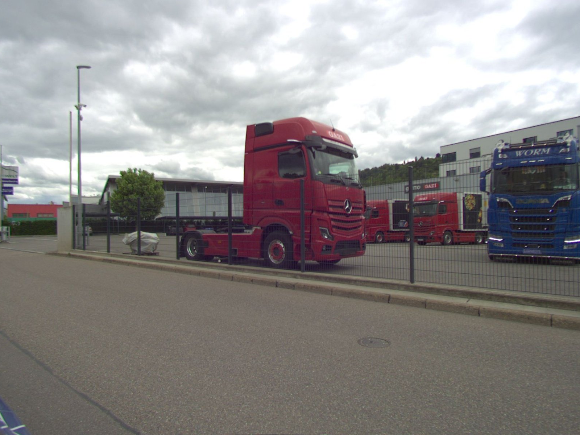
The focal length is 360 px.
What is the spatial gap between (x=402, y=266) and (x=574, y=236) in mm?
5164

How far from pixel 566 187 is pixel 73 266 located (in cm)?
1572

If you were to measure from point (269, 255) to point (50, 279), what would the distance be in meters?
5.98

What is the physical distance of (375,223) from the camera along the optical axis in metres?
7.14

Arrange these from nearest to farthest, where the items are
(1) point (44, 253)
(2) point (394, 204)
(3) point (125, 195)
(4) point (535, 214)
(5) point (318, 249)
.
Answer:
1. (2) point (394, 204)
2. (5) point (318, 249)
3. (4) point (535, 214)
4. (1) point (44, 253)
5. (3) point (125, 195)

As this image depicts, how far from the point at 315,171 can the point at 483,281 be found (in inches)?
168

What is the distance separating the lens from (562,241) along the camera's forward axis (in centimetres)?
1075

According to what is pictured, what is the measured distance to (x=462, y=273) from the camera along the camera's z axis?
8589 millimetres

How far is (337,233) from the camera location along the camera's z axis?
347 inches

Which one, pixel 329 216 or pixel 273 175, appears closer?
pixel 329 216

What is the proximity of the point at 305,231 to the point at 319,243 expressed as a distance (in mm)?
507

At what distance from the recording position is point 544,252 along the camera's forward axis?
36.1 ft

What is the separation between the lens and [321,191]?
8.47 metres

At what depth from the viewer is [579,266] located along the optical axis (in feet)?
33.6

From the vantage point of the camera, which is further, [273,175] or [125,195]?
[125,195]

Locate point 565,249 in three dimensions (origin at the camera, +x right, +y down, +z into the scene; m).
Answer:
(7.88, 0.89, 10.71)

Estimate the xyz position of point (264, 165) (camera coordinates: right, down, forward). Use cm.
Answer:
(-67, -132, 952)

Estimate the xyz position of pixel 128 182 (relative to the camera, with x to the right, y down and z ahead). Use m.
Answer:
(-21.55, -4.53, 47.22)

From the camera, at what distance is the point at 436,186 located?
150ft

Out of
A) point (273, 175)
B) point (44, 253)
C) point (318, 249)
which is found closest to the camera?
point (318, 249)

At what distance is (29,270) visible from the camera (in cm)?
1136

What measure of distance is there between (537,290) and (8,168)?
216 feet

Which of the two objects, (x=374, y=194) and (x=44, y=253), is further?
(x=44, y=253)
